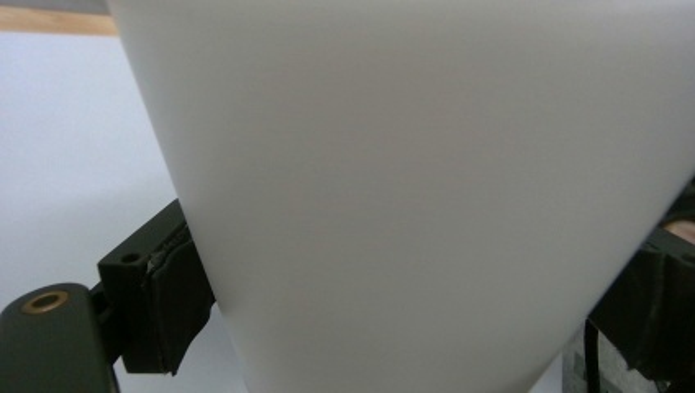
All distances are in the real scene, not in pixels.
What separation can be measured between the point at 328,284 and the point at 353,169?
21mm

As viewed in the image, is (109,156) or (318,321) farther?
(109,156)

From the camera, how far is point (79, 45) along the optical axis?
0.326 m

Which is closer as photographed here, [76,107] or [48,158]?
[48,158]

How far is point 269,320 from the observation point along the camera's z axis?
0.229 feet

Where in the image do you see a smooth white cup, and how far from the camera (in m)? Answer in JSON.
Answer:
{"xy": [426, 189], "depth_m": 0.051}

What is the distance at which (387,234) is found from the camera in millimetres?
54

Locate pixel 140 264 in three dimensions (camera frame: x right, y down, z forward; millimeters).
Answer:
(-39, 13, 66)

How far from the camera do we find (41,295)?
65mm

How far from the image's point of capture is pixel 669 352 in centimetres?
6.9

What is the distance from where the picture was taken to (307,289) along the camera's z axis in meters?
0.062

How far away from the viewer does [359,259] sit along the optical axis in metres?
0.057

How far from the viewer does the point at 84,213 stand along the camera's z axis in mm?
200

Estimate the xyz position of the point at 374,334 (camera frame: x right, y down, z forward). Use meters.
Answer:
(0.005, 0.025, 0.065)

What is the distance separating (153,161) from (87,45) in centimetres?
17.5

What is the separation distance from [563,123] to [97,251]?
8.51 inches

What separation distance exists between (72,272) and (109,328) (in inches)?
5.58

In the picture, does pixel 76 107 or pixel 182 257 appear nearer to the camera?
pixel 182 257
